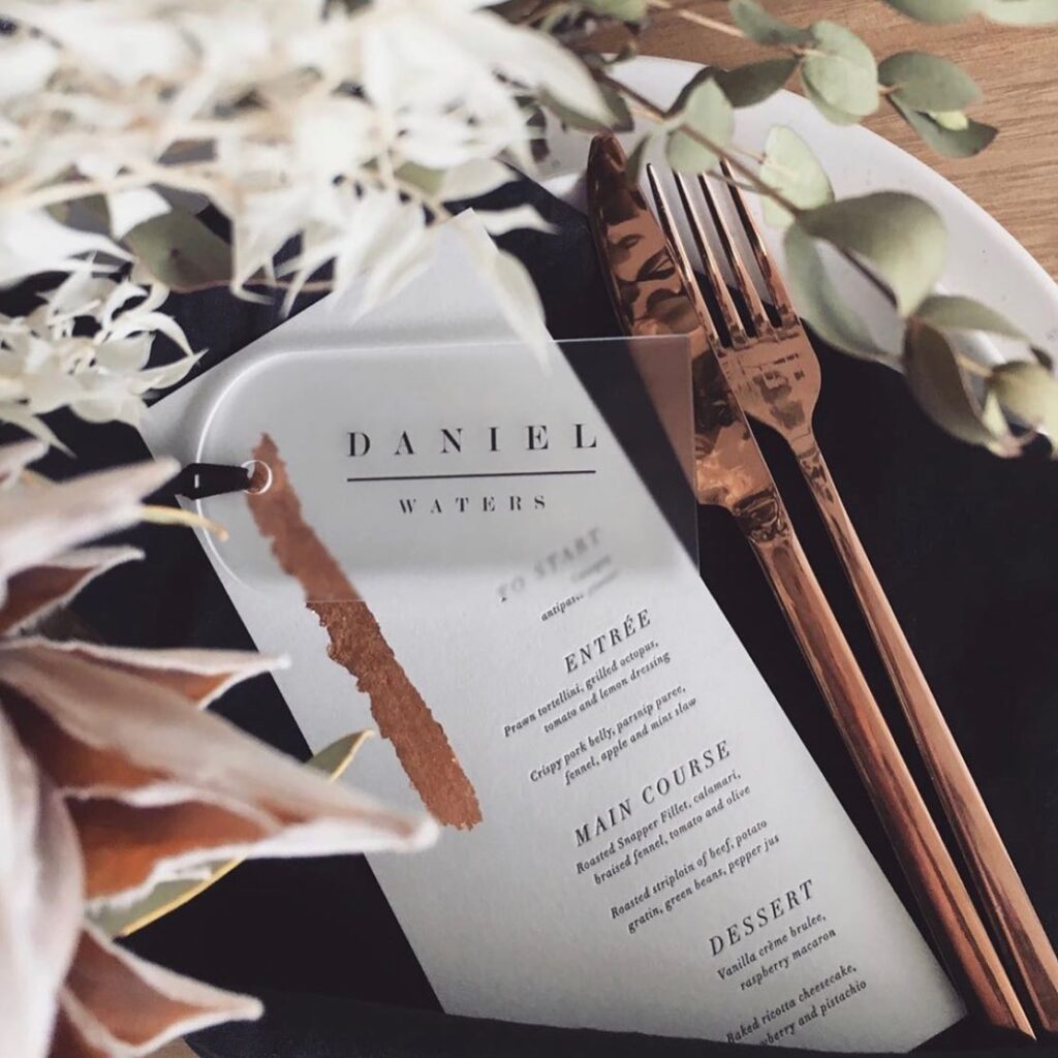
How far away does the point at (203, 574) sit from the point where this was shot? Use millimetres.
374 millimetres

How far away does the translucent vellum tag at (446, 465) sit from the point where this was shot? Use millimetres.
365 millimetres

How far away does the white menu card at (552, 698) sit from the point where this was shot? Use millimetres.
368 millimetres

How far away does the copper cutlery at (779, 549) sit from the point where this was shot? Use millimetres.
364 millimetres

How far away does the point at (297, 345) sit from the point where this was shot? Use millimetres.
370 millimetres

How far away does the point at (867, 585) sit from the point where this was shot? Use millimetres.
366 millimetres

